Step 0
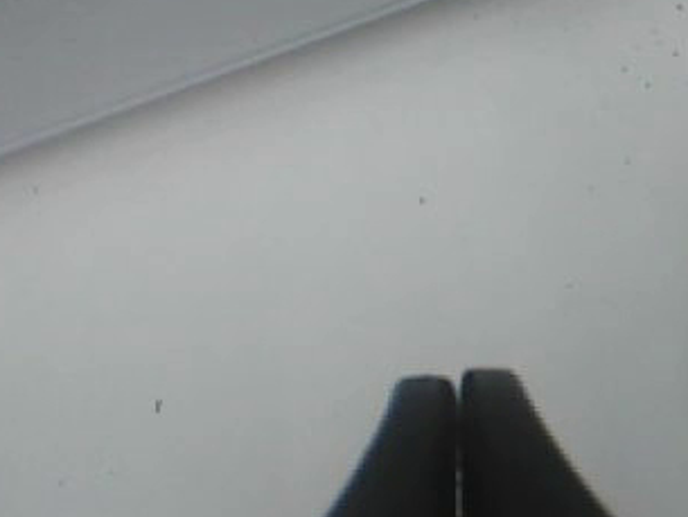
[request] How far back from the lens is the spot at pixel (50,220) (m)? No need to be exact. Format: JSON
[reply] {"estimate_m": 0.25}
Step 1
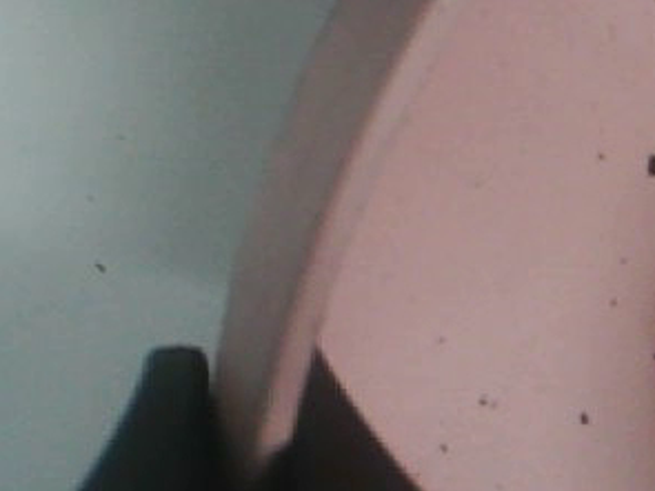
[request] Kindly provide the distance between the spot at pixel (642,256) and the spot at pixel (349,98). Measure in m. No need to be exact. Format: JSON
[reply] {"estimate_m": 0.06}
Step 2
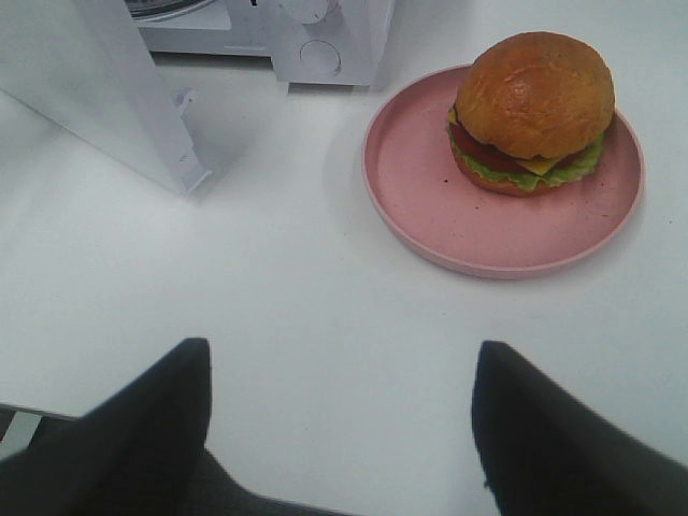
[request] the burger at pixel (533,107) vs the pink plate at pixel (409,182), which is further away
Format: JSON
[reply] {"estimate": "pink plate"}
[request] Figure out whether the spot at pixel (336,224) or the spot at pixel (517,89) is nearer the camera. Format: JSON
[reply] {"estimate": "spot at pixel (517,89)"}
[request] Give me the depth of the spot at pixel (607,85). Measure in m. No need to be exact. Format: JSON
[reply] {"estimate_m": 0.34}
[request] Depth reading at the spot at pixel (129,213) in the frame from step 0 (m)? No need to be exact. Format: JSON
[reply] {"estimate_m": 0.24}
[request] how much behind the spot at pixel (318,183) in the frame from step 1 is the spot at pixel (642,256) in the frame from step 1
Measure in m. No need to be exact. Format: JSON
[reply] {"estimate_m": 0.05}
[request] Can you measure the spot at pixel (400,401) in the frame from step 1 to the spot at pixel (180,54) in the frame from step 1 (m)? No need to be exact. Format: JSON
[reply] {"estimate_m": 0.12}
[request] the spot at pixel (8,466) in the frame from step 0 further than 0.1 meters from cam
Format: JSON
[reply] {"estimate": true}
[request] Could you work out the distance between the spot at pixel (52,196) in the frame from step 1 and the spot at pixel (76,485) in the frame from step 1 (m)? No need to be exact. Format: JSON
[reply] {"estimate_m": 0.07}
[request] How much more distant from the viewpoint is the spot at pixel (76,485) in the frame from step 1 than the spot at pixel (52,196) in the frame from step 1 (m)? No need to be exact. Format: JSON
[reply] {"estimate_m": 0.03}
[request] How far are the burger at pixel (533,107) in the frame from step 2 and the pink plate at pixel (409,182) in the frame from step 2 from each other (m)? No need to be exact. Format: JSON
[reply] {"estimate_m": 0.11}
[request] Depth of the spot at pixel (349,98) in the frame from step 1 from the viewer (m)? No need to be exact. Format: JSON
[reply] {"estimate_m": 0.08}
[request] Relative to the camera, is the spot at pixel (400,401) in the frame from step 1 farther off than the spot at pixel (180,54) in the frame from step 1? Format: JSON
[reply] {"estimate": false}
